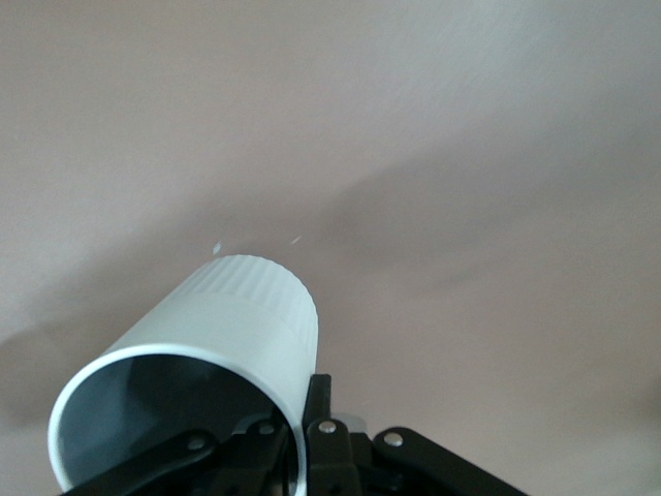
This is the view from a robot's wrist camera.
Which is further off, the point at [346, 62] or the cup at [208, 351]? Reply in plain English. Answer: Between the point at [346, 62] and the cup at [208, 351], the more distant from the lens is the point at [346, 62].
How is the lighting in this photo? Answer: The light is dim and soft, with faint shadows across the plain surface.
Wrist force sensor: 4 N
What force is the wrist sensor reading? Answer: 4 N
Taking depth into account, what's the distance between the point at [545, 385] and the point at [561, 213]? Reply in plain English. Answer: Taking depth into account, the point at [545, 385] and the point at [561, 213] are 6.5 in apart.
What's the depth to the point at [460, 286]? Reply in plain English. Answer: The point at [460, 286] sits 13.7 in from the camera.
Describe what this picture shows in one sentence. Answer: A black gripper with visible screws holds a hollow white cylinder, like a cup with a ridged end, against a plain greyish-beige surface.
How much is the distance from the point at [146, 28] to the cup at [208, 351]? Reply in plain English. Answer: A string stretched from the point at [146, 28] to the cup at [208, 351] would measure 11.3 in.
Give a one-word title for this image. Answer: Grasp
